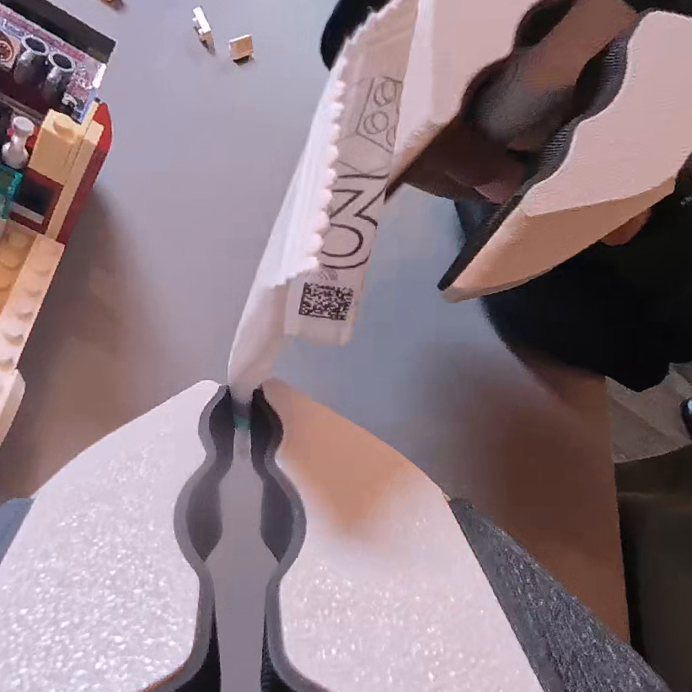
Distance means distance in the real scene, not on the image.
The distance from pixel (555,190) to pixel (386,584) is 4.0 in.
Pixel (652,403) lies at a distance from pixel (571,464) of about 83.0 in.
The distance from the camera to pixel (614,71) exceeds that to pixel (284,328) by 2.9 in.
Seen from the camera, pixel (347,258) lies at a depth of 3.8 in.
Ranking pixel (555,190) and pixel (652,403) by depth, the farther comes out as pixel (652,403).
